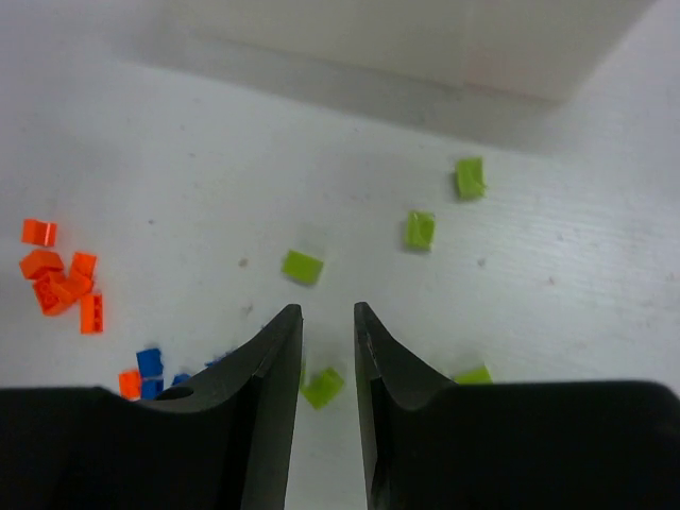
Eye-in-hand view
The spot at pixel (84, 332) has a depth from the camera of twenty-five centimetres.
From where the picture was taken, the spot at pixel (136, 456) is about four centimetres away.
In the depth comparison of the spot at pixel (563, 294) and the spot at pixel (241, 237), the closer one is the spot at pixel (563, 294).
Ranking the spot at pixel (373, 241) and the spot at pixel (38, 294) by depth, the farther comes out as the spot at pixel (38, 294).
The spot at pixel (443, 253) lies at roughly twenty-one centimetres from the camera.
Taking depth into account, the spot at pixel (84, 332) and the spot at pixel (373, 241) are nineteen centimetres apart.
